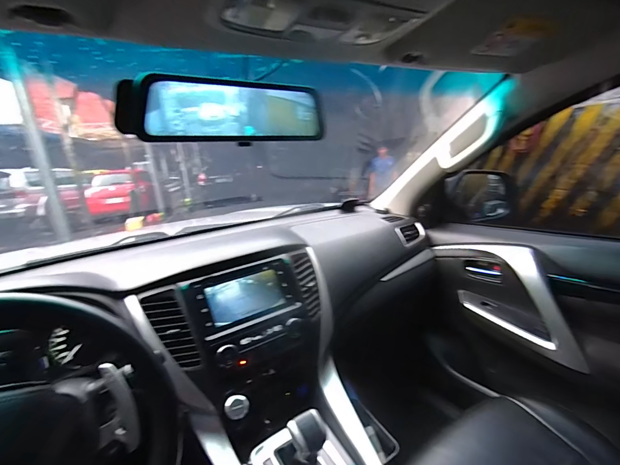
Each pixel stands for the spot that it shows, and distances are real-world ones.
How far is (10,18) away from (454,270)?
110.2 cm

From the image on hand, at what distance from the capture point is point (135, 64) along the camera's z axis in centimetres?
44.0

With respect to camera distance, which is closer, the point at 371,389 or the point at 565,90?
the point at 565,90

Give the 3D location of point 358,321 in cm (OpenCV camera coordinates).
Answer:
(15.3, 28.0, 100.0)

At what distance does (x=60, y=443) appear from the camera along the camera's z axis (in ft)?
1.369

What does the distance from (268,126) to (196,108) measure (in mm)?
96

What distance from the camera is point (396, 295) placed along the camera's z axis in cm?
103.9

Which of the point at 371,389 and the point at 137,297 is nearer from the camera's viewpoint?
the point at 137,297

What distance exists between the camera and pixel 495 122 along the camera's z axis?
753mm

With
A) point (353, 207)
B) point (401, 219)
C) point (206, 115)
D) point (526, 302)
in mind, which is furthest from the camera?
point (353, 207)

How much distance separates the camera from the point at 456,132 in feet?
2.883

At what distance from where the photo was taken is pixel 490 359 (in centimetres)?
98.5

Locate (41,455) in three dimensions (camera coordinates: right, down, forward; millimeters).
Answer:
(-327, 274, 397)

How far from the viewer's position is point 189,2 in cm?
26.7

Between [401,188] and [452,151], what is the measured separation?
25.7 cm

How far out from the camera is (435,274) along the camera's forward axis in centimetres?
111.2

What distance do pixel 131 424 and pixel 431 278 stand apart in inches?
36.91

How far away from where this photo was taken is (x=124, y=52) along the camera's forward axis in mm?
412

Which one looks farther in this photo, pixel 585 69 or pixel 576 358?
pixel 576 358

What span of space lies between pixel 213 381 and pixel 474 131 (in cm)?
81.9

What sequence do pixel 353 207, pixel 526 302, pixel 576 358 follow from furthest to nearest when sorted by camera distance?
pixel 353 207, pixel 526 302, pixel 576 358

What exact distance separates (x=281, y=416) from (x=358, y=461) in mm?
175

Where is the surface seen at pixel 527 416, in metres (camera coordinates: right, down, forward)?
(0.532, 0.450, 0.752)
